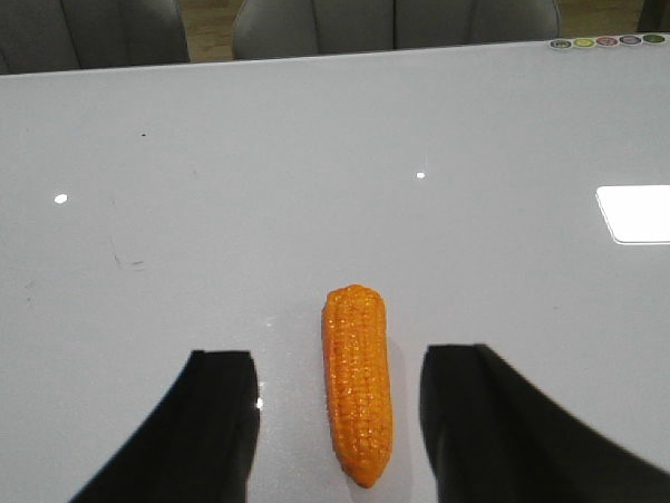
Of the two, the surface at (x=413, y=21) and the surface at (x=564, y=69), the one nearest the camera is the surface at (x=564, y=69).
Comparing how far the surface at (x=58, y=158) and the surface at (x=34, y=76) are from the camera, the farther is the surface at (x=34, y=76).
From the lens, the surface at (x=37, y=87) is about 76.8 cm away.
Going straight from the surface at (x=58, y=158) to the surface at (x=34, y=76) covers 25.5 cm.
In this image, the depth of the surface at (x=171, y=393) is roughly 9.7 cm.
The picture puts the surface at (x=411, y=470) at a depth of 34.2 cm.
The 3D distance between the surface at (x=37, y=87) and the surface at (x=564, y=69) comes to 70.8 cm.
